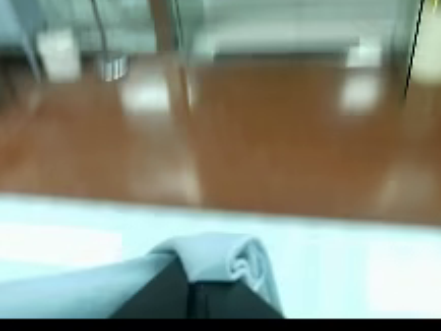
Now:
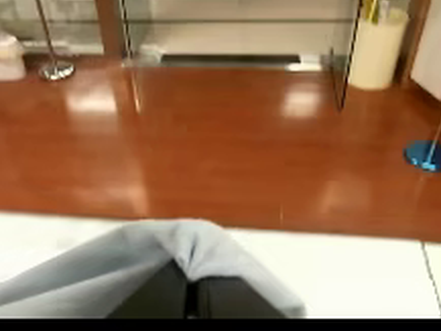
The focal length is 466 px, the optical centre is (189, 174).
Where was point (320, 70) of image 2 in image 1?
[380, 62]
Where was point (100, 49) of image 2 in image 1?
[153, 45]
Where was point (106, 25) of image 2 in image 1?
[160, 21]
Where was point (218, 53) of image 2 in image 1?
[272, 47]
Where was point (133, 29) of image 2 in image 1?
[186, 24]
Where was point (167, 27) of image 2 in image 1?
[221, 21]
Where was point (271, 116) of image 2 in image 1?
[327, 110]
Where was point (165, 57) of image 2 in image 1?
[218, 54]
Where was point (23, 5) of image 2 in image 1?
[79, 5]
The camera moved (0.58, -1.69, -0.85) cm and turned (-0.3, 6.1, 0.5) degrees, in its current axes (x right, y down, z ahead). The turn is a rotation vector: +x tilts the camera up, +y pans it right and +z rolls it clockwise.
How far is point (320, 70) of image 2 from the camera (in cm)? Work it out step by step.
Match in image 1: (380, 62)
Lens distortion: small
Without the rotation = (380, 62) rotated by (0.3, -6.1, -0.5) degrees = (324, 62)
Disparity in y = 62 - 70 = -8 px, too small to triangulate
Depth by eye ≈ 116.2 cm
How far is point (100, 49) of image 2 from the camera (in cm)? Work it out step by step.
Match in image 1: (153, 45)
Lens distortion: small
Without the rotation = (153, 45) rotated by (0.3, -6.1, -0.5) degrees = (101, 41)
Disparity in y = 41 - 49 = -8 px, too small to triangulate
Depth by eye ≈ 120.9 cm
